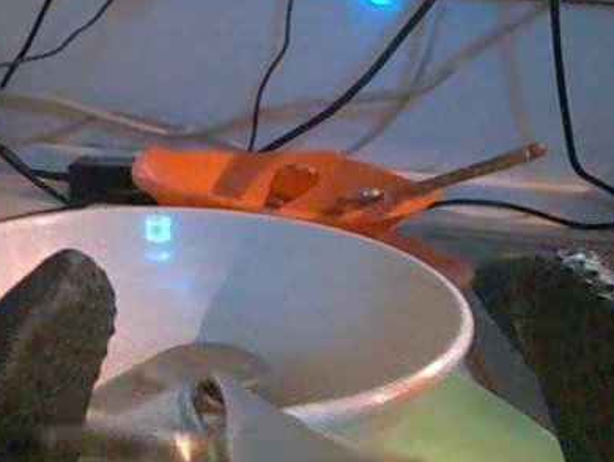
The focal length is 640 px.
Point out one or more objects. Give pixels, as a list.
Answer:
- metal spoon [227, 435]

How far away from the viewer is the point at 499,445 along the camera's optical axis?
8.82 inches

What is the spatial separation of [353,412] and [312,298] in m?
0.11

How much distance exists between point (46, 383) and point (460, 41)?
541mm

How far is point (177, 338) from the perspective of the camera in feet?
0.79

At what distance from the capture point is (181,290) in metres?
0.24

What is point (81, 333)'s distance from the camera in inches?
3.31

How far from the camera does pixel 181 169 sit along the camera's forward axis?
0.45 m

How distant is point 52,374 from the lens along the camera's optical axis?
0.07 meters

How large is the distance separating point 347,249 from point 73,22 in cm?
42.9

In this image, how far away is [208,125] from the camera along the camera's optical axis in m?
0.57

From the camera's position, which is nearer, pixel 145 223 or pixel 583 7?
pixel 145 223

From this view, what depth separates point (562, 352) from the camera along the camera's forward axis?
3.49 inches

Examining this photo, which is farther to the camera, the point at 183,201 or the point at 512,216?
the point at 512,216

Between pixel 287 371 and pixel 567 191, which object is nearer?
pixel 287 371

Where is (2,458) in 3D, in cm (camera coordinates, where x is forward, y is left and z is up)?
(6.1, 3.0, -2.3)

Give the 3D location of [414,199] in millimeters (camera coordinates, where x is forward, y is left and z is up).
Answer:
(373, -62, 18)

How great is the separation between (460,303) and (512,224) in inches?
16.62
